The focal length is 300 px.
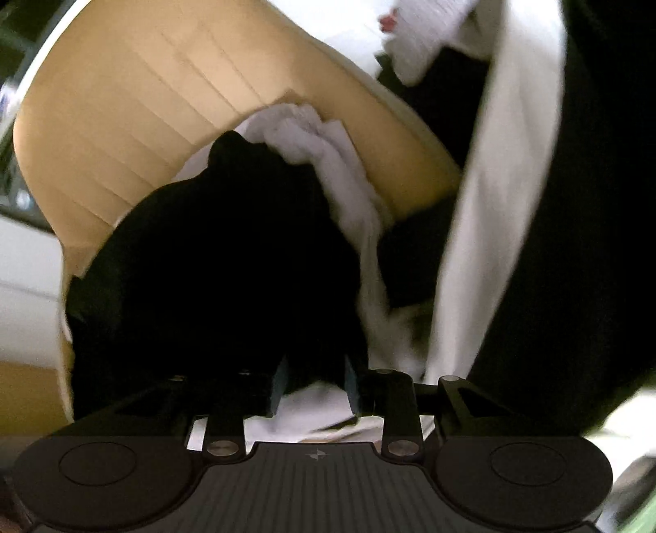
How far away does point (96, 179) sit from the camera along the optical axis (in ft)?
0.97

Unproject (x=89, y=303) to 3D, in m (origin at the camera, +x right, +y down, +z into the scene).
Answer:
(-0.221, 0.017, 0.245)

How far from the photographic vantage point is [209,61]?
220mm

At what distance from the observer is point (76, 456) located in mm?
40

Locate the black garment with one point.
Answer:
[221, 262]

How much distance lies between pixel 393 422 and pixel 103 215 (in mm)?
421

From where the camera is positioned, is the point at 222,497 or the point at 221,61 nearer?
the point at 222,497

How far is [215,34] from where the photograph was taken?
0.648 ft

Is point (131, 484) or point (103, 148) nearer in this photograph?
point (131, 484)

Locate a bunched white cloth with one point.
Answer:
[328, 163]

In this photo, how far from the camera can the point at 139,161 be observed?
297 mm

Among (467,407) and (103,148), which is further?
(103,148)

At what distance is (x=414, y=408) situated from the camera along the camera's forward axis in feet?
0.23

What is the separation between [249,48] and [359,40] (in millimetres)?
912

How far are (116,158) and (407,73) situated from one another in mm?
324

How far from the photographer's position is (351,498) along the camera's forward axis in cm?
4.2

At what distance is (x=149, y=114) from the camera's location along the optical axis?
256 millimetres

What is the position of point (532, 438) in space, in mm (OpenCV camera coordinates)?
(49, 34, 49)
